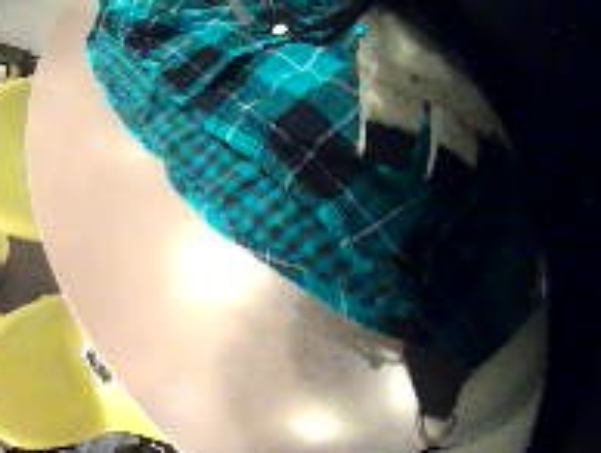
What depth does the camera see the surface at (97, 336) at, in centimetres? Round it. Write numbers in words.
Thirteen centimetres.
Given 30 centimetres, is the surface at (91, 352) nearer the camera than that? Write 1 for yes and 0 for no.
0
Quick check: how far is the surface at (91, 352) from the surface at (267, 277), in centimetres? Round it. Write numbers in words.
Sixty-nine centimetres.
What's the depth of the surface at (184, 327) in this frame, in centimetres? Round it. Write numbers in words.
Thirteen centimetres.
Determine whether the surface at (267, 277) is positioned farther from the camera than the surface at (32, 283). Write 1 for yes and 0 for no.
0
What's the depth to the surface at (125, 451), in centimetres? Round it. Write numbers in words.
Fifty-two centimetres.
